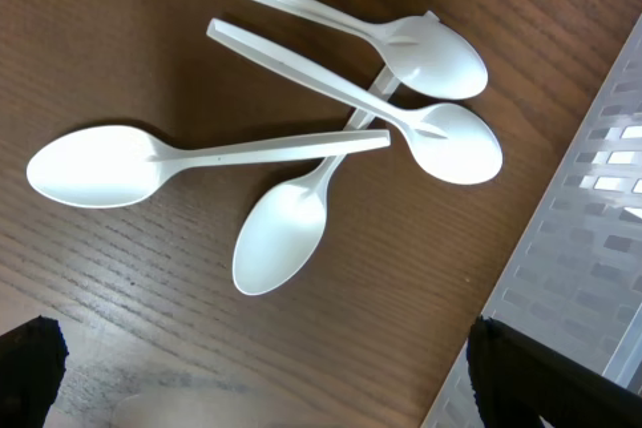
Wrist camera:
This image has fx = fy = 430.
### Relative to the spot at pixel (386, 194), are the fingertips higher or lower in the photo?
lower

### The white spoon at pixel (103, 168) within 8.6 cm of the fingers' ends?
no

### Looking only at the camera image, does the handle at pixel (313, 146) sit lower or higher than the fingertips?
higher

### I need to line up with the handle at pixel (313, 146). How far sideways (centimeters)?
2.6 cm to the right

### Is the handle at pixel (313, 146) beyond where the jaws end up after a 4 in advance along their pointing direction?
yes

